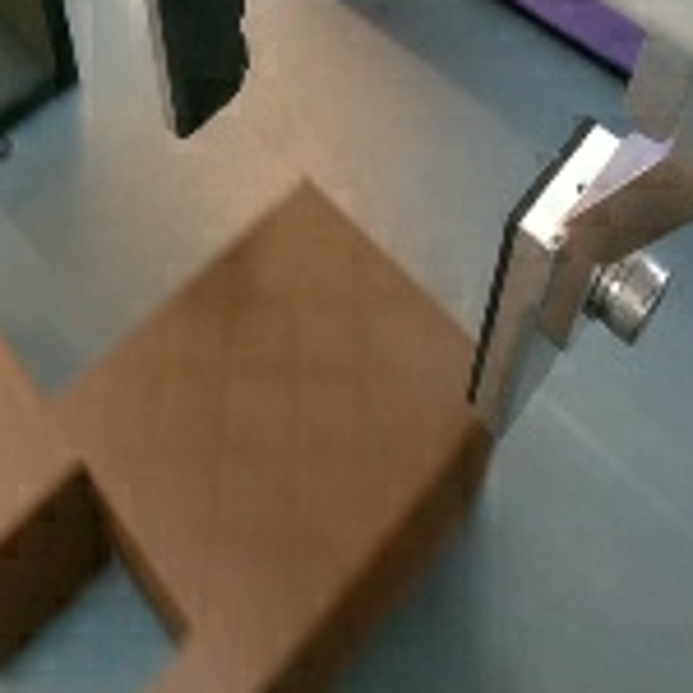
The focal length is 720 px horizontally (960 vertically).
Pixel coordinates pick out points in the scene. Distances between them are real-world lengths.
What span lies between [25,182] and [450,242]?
124 mm

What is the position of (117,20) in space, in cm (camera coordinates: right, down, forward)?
(-7.9, -8.4, 24.5)

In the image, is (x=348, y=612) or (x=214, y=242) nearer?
(x=348, y=612)

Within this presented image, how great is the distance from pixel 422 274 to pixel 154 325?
0.078m

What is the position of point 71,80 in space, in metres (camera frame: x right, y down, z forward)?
(-0.088, -0.064, 0.226)

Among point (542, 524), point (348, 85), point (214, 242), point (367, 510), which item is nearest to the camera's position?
point (367, 510)

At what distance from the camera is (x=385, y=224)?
0.204 metres

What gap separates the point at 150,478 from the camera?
13.0 centimetres

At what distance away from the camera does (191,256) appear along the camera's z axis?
0.642ft

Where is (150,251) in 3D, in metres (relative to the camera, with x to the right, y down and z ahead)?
(-0.054, -0.020, 0.196)

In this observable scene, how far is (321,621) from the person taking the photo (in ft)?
0.396

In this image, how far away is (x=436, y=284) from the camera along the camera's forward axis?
7.64 inches

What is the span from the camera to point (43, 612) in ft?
0.471

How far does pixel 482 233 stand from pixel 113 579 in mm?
119

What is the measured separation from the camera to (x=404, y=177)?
0.213 m

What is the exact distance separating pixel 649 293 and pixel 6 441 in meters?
0.115

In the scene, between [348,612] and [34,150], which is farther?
[34,150]

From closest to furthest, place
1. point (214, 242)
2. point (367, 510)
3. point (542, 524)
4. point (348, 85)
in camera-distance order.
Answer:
1. point (367, 510)
2. point (542, 524)
3. point (214, 242)
4. point (348, 85)

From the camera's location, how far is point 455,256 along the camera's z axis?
0.654 feet

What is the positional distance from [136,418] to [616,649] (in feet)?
0.340

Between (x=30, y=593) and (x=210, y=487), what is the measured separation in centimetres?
4.2

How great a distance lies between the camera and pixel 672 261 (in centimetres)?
20.2
